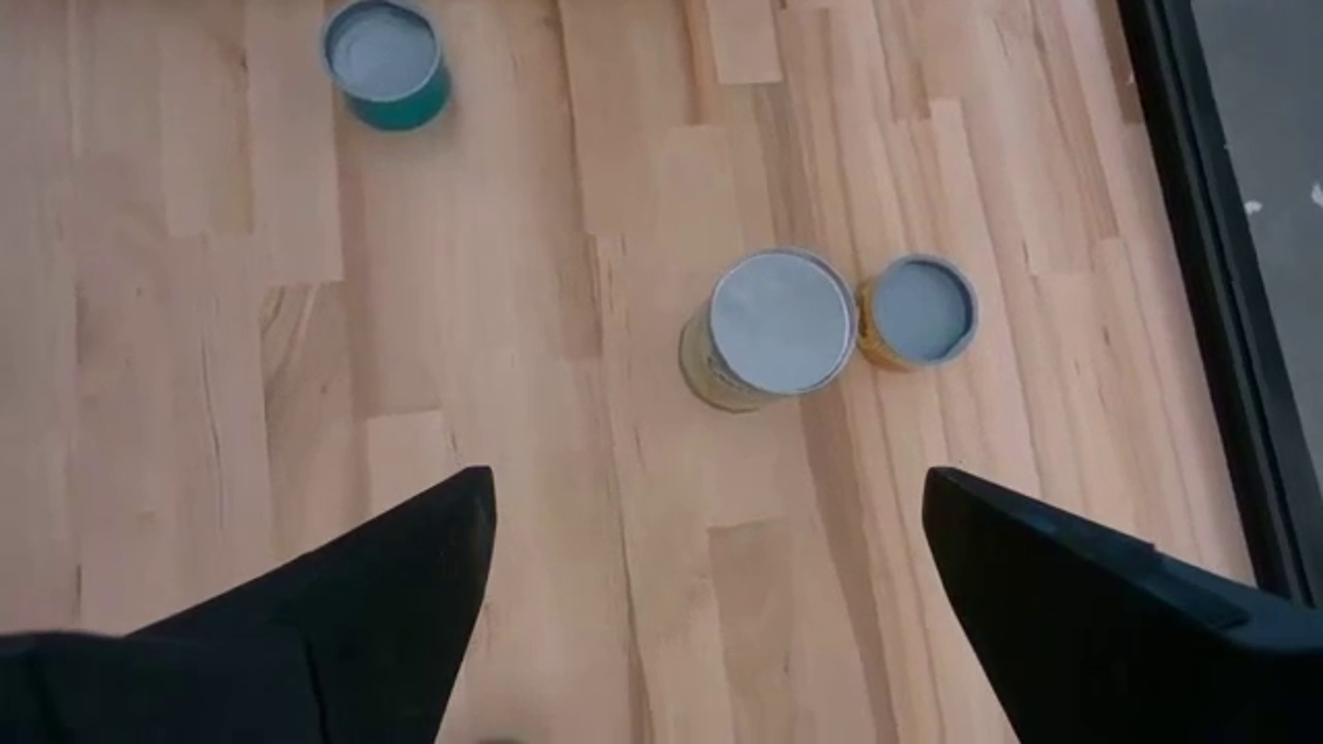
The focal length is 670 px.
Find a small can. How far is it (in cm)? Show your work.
Location: (770, 331)
Edge pixels: (743, 262), (788, 397)
Size in the image = sqrt((788 - 743)^2 + (397 - 262)^2) = 142 px
True size: about 6.5 cm
Distance = focal length * true size / size in the image = 670 * 6.5 / 142 = 30.7 cm
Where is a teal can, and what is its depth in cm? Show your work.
Location: (379, 34)
Edge pixels: (340, 87), (438, 38)
Size in the image = sqrt((438 - 340)^2 + (87 - 38)^2) = 110 px
True size: about 6.0 cm
Distance = focal length * true size / size in the image = 670 * 6.0 / 110 = 36.5 cm
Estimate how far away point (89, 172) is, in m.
0.37
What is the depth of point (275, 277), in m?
0.37
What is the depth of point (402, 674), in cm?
7.5
